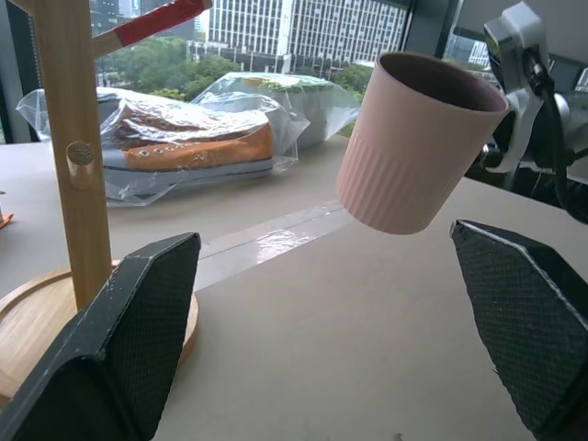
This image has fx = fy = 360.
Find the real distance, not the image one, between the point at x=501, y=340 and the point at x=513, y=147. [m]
Somewhere around 0.219 metres.
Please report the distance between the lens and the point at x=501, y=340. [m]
I'd say 0.077 metres.
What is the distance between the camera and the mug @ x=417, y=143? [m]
Close to 0.200 metres.
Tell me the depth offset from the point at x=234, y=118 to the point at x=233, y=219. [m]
Looks like -0.112 metres.
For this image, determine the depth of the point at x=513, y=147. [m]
0.251 metres.
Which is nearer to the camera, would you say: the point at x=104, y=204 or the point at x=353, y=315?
That's the point at x=104, y=204.
